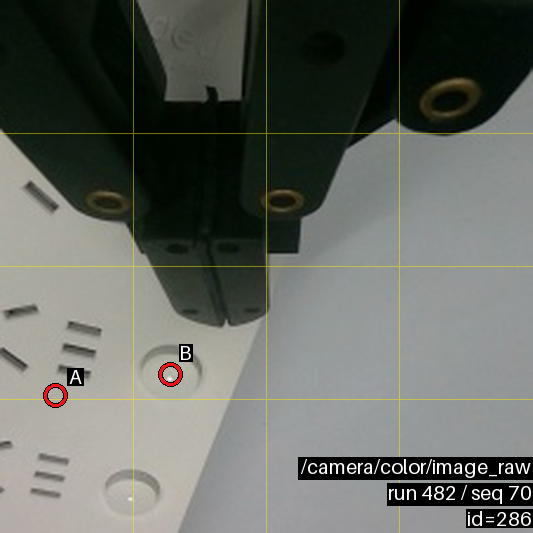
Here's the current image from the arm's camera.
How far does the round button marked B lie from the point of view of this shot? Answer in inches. The round button marked B sits about 5 in away.
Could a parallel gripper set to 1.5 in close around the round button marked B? yes
